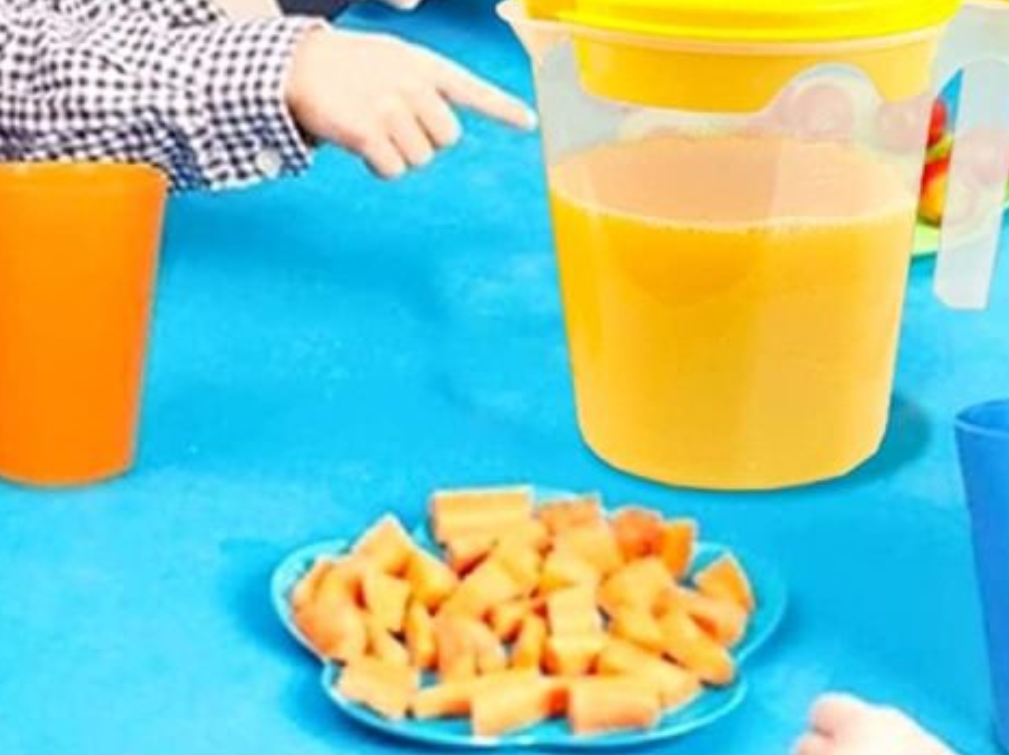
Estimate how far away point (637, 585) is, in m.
1.880
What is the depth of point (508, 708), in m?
1.817
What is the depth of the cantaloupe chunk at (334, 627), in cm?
184.2
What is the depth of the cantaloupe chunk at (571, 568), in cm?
188.0
